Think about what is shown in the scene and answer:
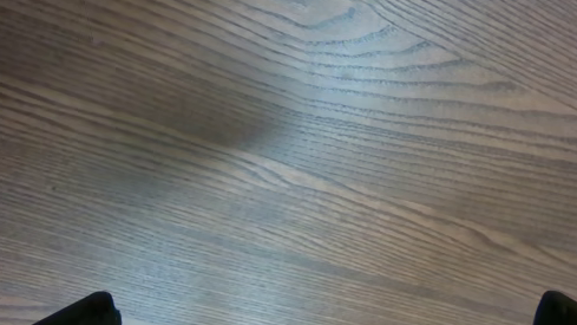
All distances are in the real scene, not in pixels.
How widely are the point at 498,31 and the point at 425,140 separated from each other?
0.097 m

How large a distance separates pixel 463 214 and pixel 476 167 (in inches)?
1.70

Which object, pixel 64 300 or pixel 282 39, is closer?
pixel 282 39

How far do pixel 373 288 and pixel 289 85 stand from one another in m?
0.193

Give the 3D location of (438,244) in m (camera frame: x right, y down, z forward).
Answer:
(0.133, 0.072, 0.332)

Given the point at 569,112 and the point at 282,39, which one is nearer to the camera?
the point at 282,39

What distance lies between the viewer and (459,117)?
30.1cm

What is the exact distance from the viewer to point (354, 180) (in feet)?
0.997

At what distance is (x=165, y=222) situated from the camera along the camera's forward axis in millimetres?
293

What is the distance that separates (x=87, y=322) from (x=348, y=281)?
0.905ft

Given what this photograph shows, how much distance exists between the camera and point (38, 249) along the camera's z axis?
28.6 centimetres

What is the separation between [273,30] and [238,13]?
0.081ft

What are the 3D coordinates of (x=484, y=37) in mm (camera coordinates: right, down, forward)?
(148, -95, 286)

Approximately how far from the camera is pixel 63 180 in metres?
0.275

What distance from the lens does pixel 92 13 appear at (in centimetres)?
24.9

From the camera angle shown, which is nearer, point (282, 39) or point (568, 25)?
point (282, 39)

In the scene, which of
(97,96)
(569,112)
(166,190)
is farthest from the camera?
(569,112)

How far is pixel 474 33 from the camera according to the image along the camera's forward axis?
0.931 feet

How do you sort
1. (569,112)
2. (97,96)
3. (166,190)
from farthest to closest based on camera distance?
(569,112) → (166,190) → (97,96)

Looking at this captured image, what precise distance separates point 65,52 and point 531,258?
42.0cm

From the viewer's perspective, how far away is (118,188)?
0.923 feet

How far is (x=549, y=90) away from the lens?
305mm

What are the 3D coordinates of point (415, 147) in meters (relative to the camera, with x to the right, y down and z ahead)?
(0.102, -0.012, 0.303)
